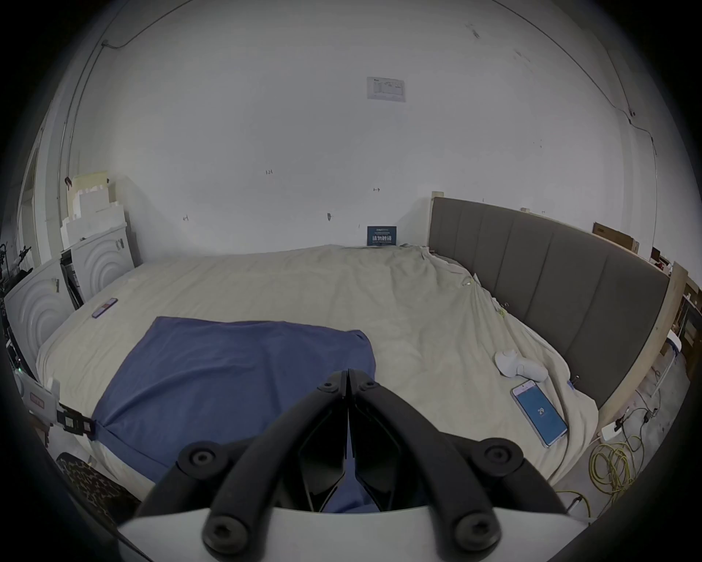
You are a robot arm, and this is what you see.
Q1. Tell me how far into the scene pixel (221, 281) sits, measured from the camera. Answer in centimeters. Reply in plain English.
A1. The distance between the lens and pixel (221, 281) is 75 cm.

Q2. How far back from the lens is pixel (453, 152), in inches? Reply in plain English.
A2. In this image, the depth of pixel (453, 152) is roughly 40 in.

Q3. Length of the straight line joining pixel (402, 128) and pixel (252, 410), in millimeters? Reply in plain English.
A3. From pixel (402, 128) to pixel (252, 410) it is 1369 mm.

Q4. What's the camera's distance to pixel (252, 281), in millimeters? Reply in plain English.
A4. The camera is separated from pixel (252, 281) by 743 mm.

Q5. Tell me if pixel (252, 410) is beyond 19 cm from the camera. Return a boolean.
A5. true

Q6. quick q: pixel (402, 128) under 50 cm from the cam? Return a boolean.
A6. false

